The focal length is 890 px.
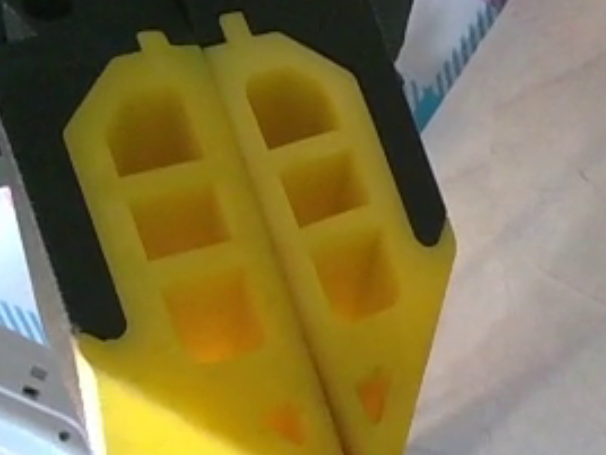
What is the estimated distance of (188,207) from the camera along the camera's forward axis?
0.11 metres

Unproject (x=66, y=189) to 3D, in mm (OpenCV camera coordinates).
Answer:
(-27, -4, 107)

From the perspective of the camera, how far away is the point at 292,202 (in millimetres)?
115

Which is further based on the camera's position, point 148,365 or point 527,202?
point 527,202

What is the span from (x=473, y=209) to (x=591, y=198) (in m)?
0.12

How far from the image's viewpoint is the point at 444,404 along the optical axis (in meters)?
0.50

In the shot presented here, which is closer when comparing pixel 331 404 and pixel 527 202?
pixel 331 404

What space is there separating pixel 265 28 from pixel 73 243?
3.8 cm

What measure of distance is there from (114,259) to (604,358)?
32.9 cm

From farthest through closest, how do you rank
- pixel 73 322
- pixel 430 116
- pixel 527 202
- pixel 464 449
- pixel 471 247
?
pixel 430 116, pixel 471 247, pixel 527 202, pixel 464 449, pixel 73 322

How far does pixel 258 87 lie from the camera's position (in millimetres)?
117

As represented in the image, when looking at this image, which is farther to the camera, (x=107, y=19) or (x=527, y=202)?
(x=527, y=202)

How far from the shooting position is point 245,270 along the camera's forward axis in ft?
0.36

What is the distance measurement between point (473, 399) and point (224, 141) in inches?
15.14

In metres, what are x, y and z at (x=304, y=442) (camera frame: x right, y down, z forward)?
(0.000, 0.026, 0.106)

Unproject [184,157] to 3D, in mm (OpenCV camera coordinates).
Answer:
(-15, -9, 116)

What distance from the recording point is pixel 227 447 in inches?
4.08

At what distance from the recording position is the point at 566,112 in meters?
0.51

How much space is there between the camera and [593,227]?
1.441ft

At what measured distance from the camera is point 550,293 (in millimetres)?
448

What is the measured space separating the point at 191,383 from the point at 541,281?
1.262 feet

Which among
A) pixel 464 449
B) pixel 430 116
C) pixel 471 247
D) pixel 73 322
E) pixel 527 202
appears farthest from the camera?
pixel 430 116

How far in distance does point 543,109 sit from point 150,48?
46.1cm
